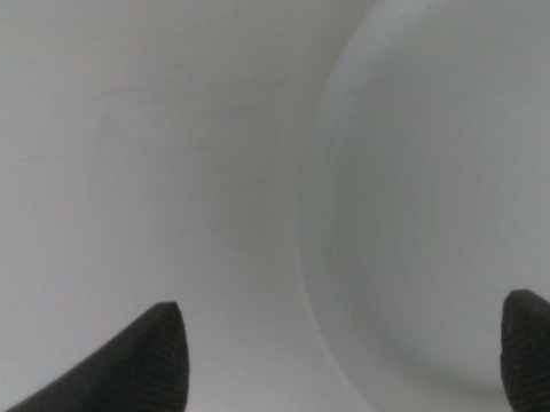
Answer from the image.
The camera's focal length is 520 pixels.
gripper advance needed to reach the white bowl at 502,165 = 6.8 cm
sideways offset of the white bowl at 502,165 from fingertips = right 5.4 cm
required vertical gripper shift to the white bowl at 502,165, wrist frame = up 1.9 cm
